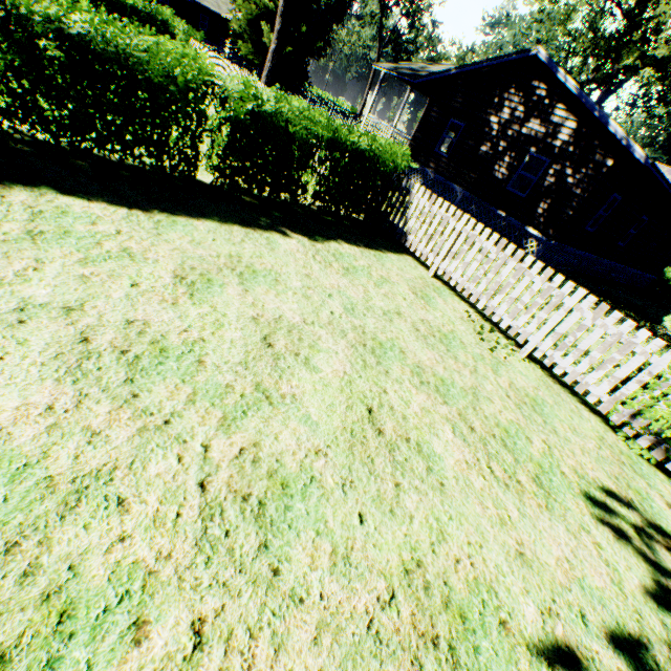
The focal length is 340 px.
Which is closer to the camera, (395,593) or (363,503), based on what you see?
(395,593)

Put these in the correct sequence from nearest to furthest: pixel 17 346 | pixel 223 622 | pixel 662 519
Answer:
pixel 223 622
pixel 17 346
pixel 662 519

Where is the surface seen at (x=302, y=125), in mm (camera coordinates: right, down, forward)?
(-577, -3671, 5859)

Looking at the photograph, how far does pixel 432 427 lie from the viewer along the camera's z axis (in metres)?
3.45

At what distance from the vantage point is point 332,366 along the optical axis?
141 inches

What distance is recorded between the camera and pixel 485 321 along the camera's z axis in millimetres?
6469

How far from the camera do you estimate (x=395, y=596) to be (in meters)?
2.07

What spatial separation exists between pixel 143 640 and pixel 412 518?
1.78m

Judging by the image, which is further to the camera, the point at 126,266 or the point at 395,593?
the point at 126,266

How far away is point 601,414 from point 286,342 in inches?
202

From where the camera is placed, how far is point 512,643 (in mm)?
2129

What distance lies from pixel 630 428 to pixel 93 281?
6.81 m

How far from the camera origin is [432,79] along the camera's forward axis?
17.5 metres

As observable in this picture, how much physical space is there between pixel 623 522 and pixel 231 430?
4065mm

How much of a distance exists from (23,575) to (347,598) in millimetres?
1616

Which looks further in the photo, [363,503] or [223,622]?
[363,503]

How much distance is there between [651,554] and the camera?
327cm

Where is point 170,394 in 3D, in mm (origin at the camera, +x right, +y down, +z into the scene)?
(-1252, 449, 2543)

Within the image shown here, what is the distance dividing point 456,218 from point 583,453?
4.65 m

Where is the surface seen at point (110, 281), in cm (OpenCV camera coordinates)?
(-217, -52, 324)

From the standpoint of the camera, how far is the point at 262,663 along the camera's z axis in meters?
1.61

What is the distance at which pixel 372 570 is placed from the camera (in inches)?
84.0

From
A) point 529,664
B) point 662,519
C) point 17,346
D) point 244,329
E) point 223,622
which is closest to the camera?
point 223,622
